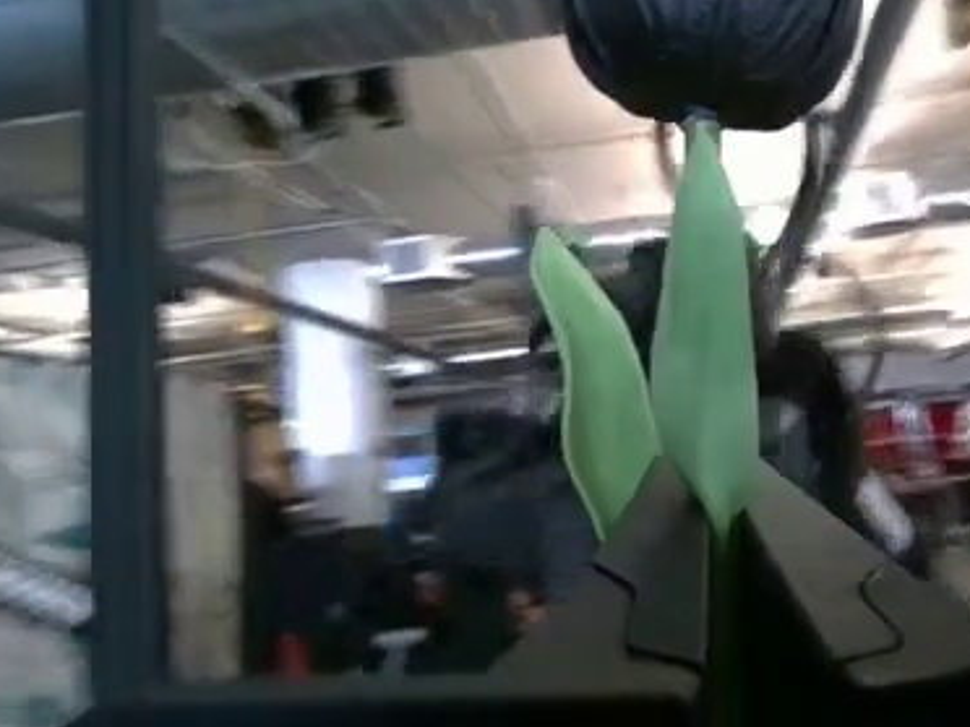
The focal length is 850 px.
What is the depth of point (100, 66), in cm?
50.7
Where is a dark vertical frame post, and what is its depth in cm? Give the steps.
Pixel: (123, 131)
Endpoints: (88, 298), (156, 297)
Apparent span = sqrt((156 - 88)**2 + (298 - 297)**2) = 68 px
Real span ~ 3.8 cm
Depth = focal length * real span / apparent span = 850 * 3.8 / 68 = 47.5 cm
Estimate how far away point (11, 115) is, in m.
2.660
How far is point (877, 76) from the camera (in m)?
2.412
